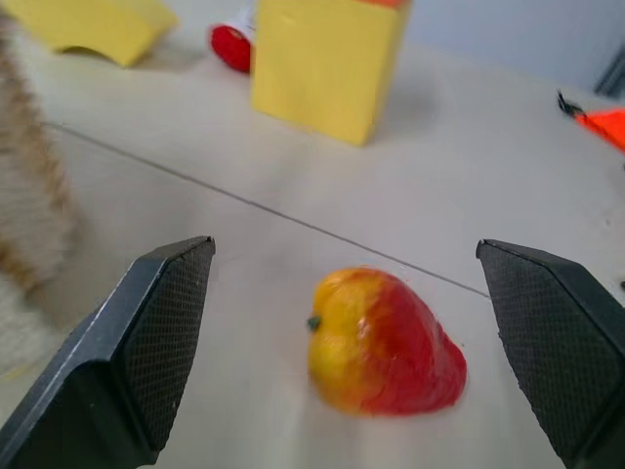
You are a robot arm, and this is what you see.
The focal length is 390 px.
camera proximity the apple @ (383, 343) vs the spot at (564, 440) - the spot at (564, 440)
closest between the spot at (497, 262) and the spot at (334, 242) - the spot at (497, 262)
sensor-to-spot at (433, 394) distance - 14.8 centimeters
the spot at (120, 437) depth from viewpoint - 6.0 centimeters
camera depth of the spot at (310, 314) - 18.0 centimeters
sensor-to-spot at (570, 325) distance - 6.6 centimeters
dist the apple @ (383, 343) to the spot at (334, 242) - 9.5 centimeters
